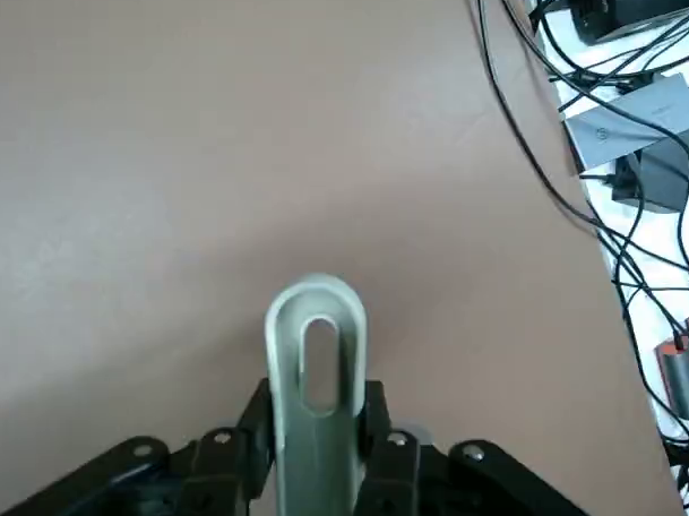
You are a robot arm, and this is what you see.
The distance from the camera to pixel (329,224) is 40.7 centimeters.
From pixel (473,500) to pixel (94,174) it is 35.4 centimeters.
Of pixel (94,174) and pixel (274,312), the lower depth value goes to pixel (274,312).
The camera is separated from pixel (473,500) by 9.3 centimeters.
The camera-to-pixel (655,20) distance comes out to 50.1 centimeters.
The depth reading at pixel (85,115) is 34.0 centimeters.
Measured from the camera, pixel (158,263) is 35.8 centimeters away.
